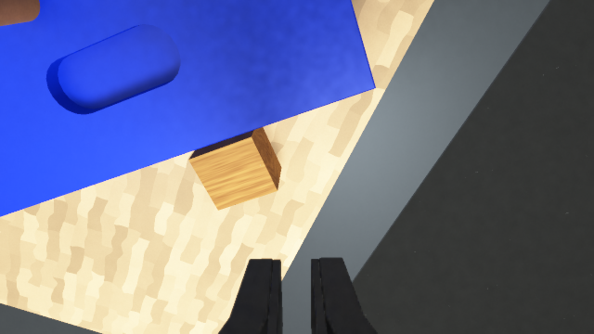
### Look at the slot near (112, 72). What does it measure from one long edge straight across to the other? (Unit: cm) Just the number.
2

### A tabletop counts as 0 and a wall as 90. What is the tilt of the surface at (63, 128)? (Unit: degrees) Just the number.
0

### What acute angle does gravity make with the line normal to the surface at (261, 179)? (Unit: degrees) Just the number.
0

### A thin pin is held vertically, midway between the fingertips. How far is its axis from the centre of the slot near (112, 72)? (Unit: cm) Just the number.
9

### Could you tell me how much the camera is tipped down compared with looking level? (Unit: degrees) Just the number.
63

